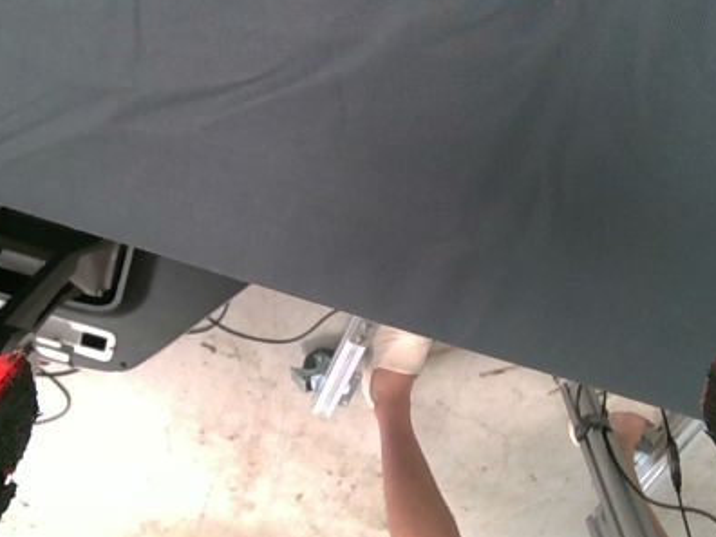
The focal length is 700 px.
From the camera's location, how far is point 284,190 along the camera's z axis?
0.870 ft

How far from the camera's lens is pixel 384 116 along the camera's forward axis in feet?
0.823

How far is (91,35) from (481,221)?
0.528 feet

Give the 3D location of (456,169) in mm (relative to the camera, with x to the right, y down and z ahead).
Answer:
(37, -38, 262)

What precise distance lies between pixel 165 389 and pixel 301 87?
4.324 feet

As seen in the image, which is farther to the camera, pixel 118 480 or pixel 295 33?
pixel 118 480

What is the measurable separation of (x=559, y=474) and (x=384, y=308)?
4.874ft

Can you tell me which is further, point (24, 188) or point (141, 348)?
point (141, 348)

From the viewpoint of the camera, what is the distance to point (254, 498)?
162.0 centimetres

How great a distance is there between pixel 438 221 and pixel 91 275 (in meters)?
0.725

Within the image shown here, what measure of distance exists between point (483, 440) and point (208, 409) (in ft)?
1.963

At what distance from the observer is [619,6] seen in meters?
0.230

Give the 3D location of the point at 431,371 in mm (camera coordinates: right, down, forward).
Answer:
(149, 209, 1478)

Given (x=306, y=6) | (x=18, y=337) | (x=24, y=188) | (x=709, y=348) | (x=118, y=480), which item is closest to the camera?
(x=306, y=6)

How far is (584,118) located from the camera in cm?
25.1

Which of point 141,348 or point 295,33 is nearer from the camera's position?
point 295,33

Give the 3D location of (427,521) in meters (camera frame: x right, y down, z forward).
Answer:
(0.107, 0.395, 1.146)

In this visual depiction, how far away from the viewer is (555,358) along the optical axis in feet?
1.012

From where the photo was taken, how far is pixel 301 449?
157.1 cm

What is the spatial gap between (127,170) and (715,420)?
8.54 inches

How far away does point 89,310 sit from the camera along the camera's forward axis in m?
0.919

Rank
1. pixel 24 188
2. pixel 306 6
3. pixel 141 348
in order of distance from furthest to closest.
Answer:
pixel 141 348 → pixel 24 188 → pixel 306 6

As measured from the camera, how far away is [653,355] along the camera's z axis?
30.8 cm
